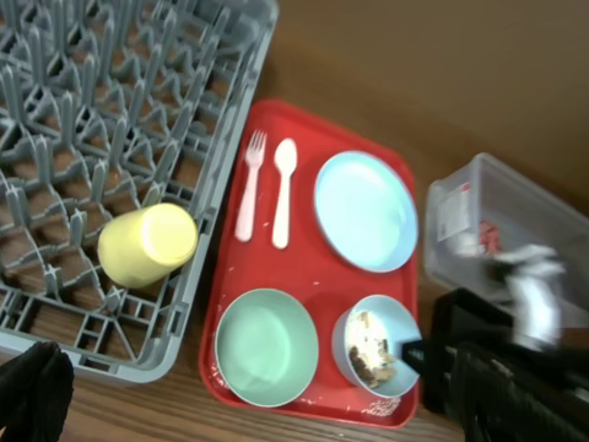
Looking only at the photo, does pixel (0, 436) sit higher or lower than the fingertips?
lower
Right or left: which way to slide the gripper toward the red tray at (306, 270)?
right
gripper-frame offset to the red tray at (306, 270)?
right by 5.7 cm, down by 21.1 cm, forward by 36.4 cm
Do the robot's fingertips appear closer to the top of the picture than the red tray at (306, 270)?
no
